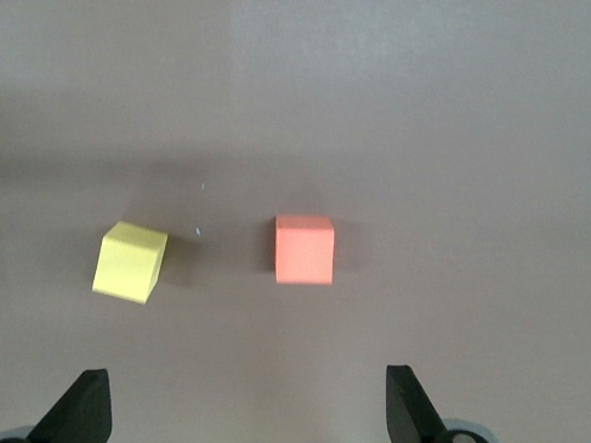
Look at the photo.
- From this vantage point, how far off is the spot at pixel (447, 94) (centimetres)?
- 52.8 cm.
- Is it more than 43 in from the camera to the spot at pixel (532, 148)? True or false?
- False.
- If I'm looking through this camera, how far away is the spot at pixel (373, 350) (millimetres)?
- 616 mm.
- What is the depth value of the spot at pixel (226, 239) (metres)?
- 0.563 m.
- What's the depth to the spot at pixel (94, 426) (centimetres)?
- 13.6 cm.
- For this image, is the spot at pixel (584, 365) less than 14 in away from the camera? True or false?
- False.
